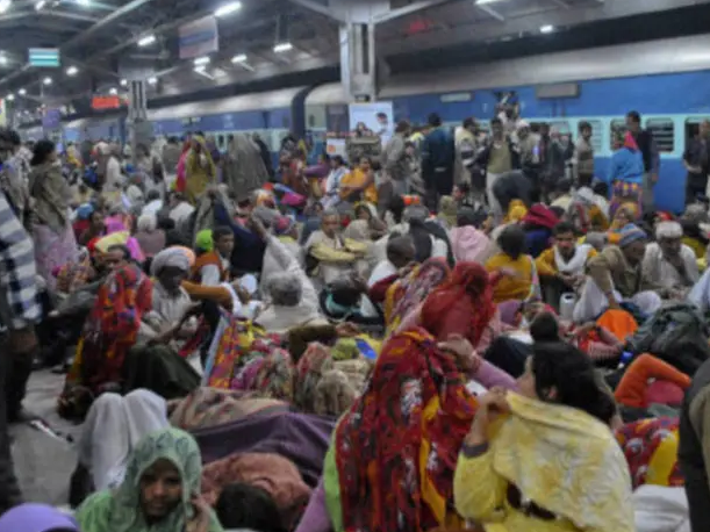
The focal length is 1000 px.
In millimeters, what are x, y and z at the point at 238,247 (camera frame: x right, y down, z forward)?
(-899, -139, 7745)

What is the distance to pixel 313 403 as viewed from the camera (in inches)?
168

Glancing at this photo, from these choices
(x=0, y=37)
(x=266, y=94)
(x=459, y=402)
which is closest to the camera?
(x=459, y=402)

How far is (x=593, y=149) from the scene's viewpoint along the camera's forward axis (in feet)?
44.4

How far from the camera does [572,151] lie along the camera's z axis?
1319 cm

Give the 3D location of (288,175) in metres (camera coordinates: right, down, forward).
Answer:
(-0.94, -1.27, 14.12)

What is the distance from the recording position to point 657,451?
10.8ft

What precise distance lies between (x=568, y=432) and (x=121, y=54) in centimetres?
3503

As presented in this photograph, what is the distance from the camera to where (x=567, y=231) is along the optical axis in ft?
23.1

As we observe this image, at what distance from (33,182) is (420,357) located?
5609 millimetres

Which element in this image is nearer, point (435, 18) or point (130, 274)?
point (130, 274)

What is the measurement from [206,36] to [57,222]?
13453mm

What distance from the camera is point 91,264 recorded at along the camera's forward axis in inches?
292

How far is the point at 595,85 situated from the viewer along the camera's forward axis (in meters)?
13.4

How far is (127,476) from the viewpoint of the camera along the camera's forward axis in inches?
110

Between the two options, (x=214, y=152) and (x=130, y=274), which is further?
(x=214, y=152)

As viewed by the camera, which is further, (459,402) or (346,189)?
(346,189)

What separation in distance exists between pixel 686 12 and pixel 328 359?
11.8m

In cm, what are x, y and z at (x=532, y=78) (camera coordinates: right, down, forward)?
(266, -281, 1488)

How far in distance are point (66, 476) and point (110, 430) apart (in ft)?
3.27

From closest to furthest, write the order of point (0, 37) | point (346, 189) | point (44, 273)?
point (44, 273) → point (346, 189) → point (0, 37)

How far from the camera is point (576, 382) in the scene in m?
2.33

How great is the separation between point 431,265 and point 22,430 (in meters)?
2.40
